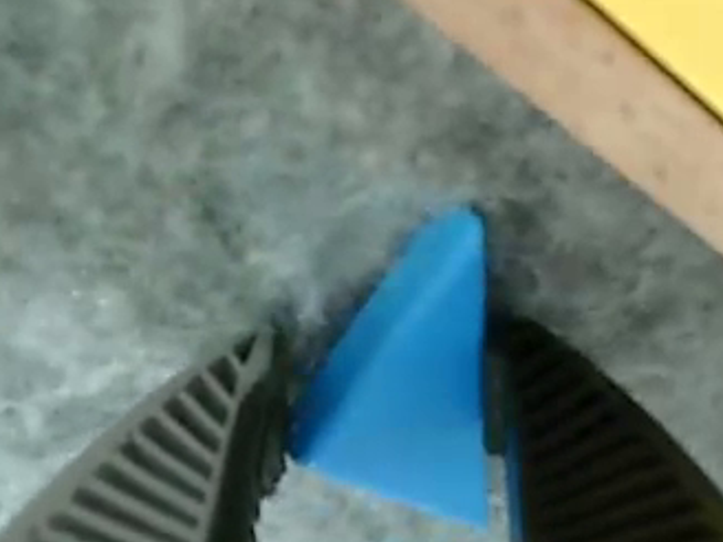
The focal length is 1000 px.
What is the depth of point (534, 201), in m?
0.110
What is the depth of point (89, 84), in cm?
10.0
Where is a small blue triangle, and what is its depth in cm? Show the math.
Location: (406, 377)
Opposite edges: (320, 367), (483, 367)
Size in the image = 483 − 320 = 163 px
Physical size ≈ 2.0 cm
Depth = focal length × physical size / size in the image = 1000 × 2.0 / 163 = 12.3 cm
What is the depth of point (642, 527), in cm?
9.0
